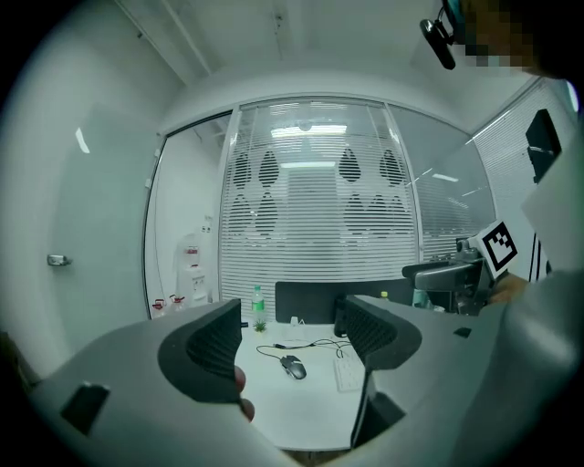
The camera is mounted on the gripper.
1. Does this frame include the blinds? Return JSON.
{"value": true}
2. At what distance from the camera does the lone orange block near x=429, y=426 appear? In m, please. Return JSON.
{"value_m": null}
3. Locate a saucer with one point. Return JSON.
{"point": null}
